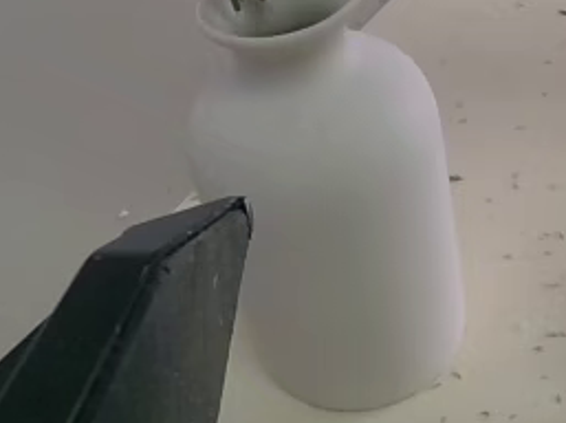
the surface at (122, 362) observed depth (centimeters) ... 7.1
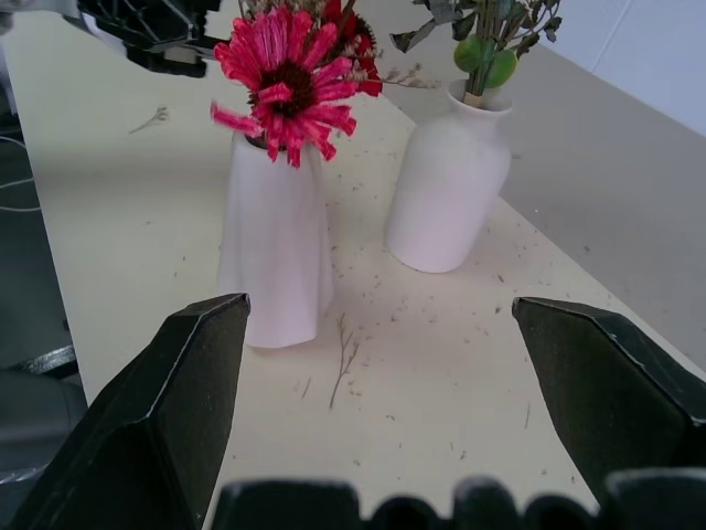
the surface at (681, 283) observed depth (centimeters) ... 40.4
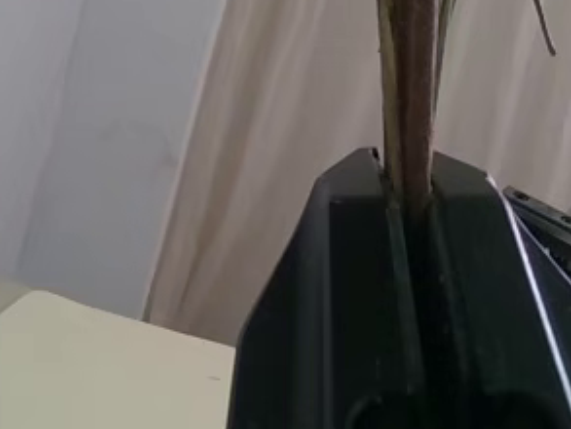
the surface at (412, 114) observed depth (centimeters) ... 7.6
